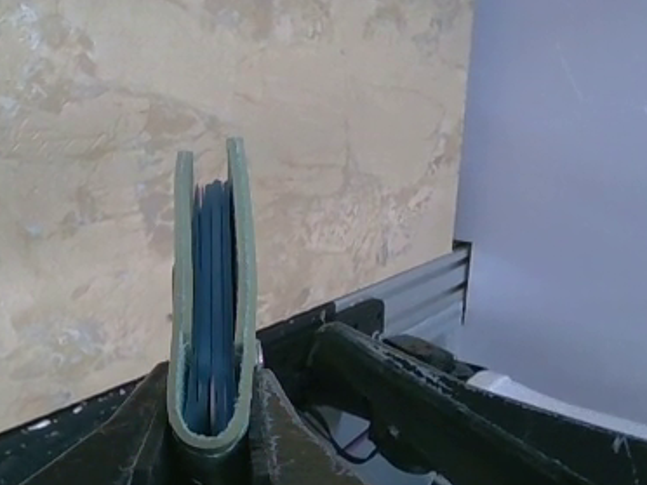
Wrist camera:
Prompt: How far from the camera would you say the surface at (x=185, y=30) is? Answer in millimetres. No need to be exact.
Response: Somewhere near 410 mm.

Prompt: Say the depth of the surface at (x=44, y=376). Answer in millimetres. No need to be exact.
Response: The camera is 367 mm from the surface at (x=44, y=376).

Prompt: I'd like the distance from the camera to the surface at (x=131, y=230). Answer in millimetres. No need to be exact.
Response: About 402 mm from the camera.

Prompt: Find the real distance, not the image one, between the surface at (x=44, y=376) and the surface at (x=131, y=230). Answer in millimetres. No need to be exact.
Response: Straight line: 99 mm.

Prompt: Is the surface at (x=350, y=343) less than 80 mm out from the lens? Answer yes or no.
Response: No.

Prompt: Is distance camera to the surface at (x=548, y=18) smaller than 900 mm? Answer yes or no.
Response: Yes.

Prompt: What's the distance between the surface at (x=444, y=225) and the surface at (x=185, y=30)? Answer in millimetres. No need to be exact.
Response: ~425 mm

Prompt: Please tell me the depth of the surface at (x=129, y=105) as seen from the camera. Answer in millimetres. No need to be exact.
Response: Maybe 385 mm.

